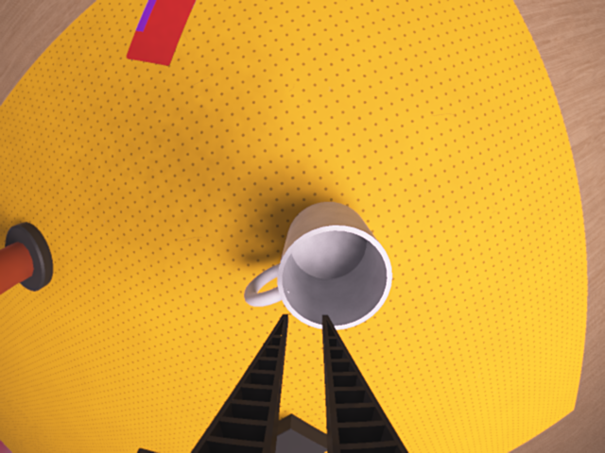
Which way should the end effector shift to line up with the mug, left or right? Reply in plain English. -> I'm going with right.
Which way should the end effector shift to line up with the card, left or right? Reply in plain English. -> I'm going with left.
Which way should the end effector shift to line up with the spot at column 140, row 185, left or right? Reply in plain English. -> I'm going with left.
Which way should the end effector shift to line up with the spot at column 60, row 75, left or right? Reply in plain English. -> I'm going with left.
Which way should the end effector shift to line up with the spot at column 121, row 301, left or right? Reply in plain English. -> I'm going with left.
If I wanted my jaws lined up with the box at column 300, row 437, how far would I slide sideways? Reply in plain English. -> Best guess: 6mm left.
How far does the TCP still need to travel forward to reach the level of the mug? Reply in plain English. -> Around 113mm forward.
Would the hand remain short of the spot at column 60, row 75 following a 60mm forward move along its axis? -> yes
